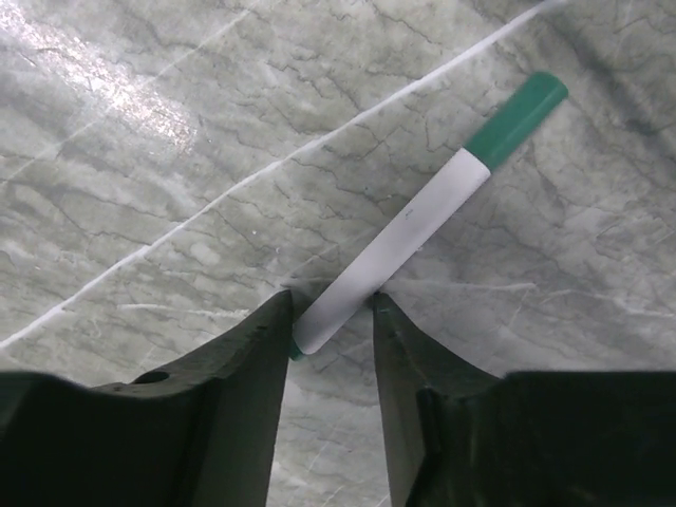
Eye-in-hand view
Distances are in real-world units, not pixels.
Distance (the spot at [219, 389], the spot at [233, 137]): 8.4 cm
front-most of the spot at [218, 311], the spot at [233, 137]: the spot at [233, 137]
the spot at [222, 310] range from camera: 15.2 cm
